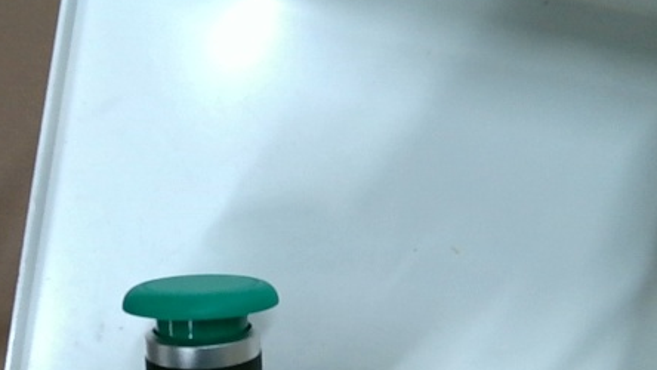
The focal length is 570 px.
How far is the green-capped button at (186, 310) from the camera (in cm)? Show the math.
Actual span ≈ 3.5 cm
Opposite edges: (133, 314), (276, 304)
Apparent span = √((276 − 133)² + (314 − 304)²) = 143 px
Distance from the camera = focal length × actual span ÷ apparent span = 570 × 3.5 ÷ 143 = 14.0 cm
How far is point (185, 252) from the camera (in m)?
0.239
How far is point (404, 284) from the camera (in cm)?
23.8
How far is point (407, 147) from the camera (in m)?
0.232
